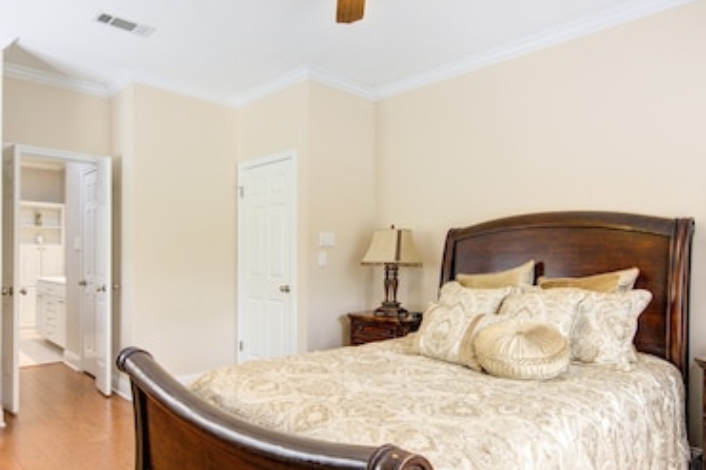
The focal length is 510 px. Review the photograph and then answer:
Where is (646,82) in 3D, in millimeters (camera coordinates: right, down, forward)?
(1708, -880, 2969)

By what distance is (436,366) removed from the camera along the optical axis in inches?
91.1

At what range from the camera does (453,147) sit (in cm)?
390

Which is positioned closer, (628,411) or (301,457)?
(301,457)

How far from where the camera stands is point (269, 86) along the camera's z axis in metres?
4.46

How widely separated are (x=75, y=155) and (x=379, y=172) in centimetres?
261

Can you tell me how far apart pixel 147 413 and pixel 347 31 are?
8.58ft

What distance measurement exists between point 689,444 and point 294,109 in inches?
139

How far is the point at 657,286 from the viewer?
2.67 metres

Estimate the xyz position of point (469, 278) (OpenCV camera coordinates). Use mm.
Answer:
(734, 282, 3174)

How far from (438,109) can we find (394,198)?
810 millimetres

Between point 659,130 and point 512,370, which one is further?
point 659,130

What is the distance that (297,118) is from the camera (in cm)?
419

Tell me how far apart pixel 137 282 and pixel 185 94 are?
1.70 metres

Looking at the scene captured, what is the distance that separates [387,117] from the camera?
445 cm

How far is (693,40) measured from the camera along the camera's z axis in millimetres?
2816

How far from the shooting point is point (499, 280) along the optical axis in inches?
119

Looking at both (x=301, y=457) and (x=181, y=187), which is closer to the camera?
(x=301, y=457)

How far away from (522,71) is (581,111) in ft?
1.76

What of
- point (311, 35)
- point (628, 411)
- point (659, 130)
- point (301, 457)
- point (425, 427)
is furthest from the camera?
point (311, 35)

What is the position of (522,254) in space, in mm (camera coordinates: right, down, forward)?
(1093, 129, 3244)

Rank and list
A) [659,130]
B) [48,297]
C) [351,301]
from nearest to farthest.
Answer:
[659,130]
[351,301]
[48,297]

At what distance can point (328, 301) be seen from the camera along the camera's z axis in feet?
13.5
